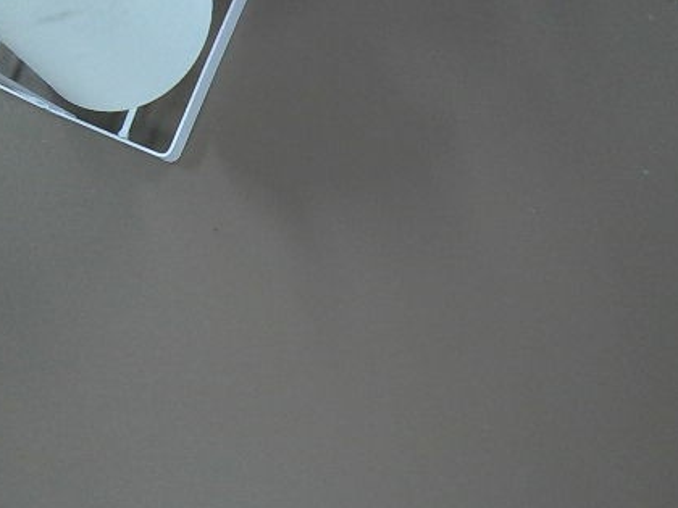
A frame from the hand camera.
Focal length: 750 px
Operator: Give me the depth of the point at (389, 7).
Robot: Approx. 37 cm
Operator: What's the straight distance from the point at (564, 210) over to the point at (220, 503)?
Robot: Approx. 22 cm
Operator: What's the distance between the point at (465, 302) and the point at (389, 7)?
Robot: Approx. 15 cm
Operator: Is the point at (504, 421) in excess of 47 cm from the lens? Yes or no?
Robot: No
Operator: What's the camera depth reading for the point at (564, 210)?
Robot: Approx. 36 cm
Operator: Need depth of the point at (220, 503) from the camera.
Robot: Approx. 36 cm
Operator: Let me know the depth of the point at (217, 8).
Robot: Approx. 38 cm
